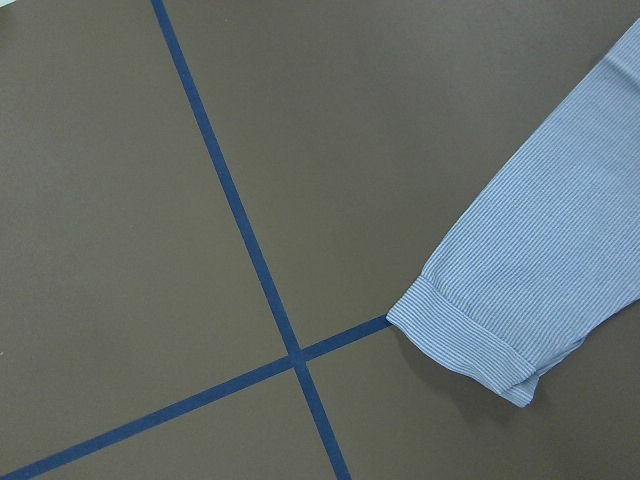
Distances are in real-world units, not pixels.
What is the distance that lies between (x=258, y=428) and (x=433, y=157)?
25.5 centimetres

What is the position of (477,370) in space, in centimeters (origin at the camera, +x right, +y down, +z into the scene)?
(11.2, 9.1, 33.1)

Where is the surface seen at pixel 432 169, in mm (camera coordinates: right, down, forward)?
(92, -60, 381)

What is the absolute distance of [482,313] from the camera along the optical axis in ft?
1.168

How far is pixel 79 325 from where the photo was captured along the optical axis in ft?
1.223

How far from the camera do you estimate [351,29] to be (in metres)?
0.407

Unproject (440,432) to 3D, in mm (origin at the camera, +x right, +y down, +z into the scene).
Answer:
(89, 141, 346)

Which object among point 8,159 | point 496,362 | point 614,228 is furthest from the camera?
point 8,159

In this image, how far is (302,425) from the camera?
1.151 ft

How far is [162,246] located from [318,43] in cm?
22.0

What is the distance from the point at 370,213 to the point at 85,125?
0.258 m

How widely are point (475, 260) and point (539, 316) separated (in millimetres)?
63

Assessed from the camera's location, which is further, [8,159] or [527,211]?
[8,159]

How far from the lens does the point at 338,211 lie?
379mm

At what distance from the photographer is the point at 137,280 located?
377mm

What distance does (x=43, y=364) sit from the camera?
0.369m

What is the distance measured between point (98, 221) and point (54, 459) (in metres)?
0.188

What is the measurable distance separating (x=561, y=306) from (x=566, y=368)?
0.046 metres

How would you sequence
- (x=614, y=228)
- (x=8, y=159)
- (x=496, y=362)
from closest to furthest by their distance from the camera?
(x=496, y=362)
(x=614, y=228)
(x=8, y=159)

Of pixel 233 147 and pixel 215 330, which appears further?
pixel 233 147

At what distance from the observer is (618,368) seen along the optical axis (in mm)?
347

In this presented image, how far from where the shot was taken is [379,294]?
36.6 centimetres
